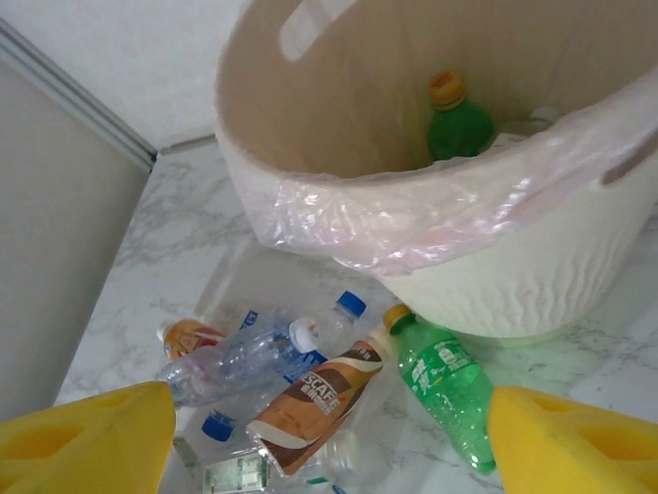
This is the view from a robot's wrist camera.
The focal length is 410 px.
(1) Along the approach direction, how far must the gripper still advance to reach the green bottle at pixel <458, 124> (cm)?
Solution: Only counting the approach direction, the green bottle at pixel <458, 124> is forward of the fingertip plane by 31.3 centimetres.
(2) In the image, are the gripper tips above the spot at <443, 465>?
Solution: Yes.
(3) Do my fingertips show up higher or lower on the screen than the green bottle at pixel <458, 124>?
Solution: In the frame, the fingertips appear lower than the green bottle at pixel <458, 124>.
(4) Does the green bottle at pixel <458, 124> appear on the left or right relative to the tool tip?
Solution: Measured against the claw, the green bottle at pixel <458, 124> lies right.
